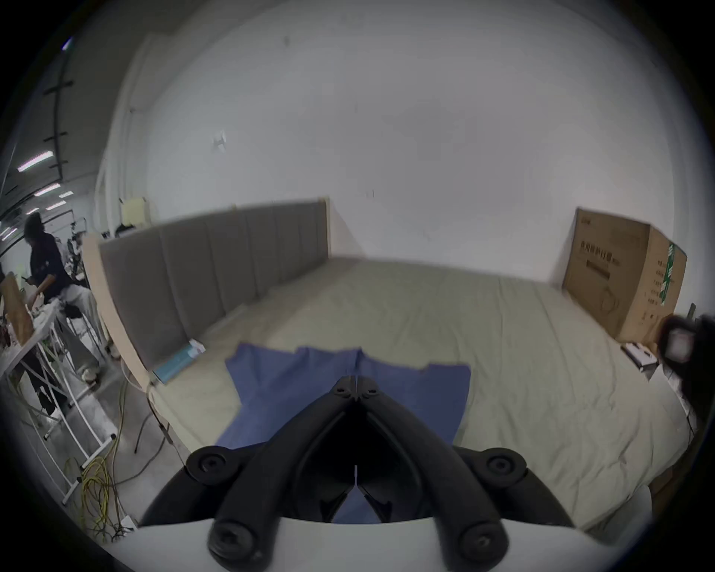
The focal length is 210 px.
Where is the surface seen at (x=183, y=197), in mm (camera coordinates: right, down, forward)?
(-1910, -981, 1652)

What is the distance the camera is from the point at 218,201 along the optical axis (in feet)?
4.911

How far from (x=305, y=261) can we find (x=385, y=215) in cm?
51.0

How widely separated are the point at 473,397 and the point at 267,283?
76.7 centimetres

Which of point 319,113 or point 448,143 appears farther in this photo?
point 319,113

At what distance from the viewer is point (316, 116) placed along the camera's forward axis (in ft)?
3.315

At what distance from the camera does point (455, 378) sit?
0.387 meters

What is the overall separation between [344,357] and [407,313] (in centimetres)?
27.6

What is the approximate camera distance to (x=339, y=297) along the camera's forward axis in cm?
73.9

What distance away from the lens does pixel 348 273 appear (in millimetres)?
969

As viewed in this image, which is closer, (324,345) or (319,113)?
(324,345)

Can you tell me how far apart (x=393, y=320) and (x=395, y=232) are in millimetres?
694

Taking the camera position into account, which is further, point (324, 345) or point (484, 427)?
point (324, 345)

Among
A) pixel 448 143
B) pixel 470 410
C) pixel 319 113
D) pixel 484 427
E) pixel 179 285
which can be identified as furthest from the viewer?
pixel 319 113

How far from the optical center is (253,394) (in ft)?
1.066

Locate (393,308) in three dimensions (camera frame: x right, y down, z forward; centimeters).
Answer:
(11.4, 6.8, 67.0)

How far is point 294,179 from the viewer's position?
1.219 m

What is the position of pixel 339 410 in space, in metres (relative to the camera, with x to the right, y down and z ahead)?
(-0.007, 0.049, 0.075)

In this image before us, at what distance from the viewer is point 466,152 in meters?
0.857

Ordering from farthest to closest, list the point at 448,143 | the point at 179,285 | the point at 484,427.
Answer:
the point at 448,143 > the point at 179,285 > the point at 484,427

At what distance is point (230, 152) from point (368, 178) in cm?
120.3

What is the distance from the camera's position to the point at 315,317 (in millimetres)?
614

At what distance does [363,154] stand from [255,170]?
32.47 inches
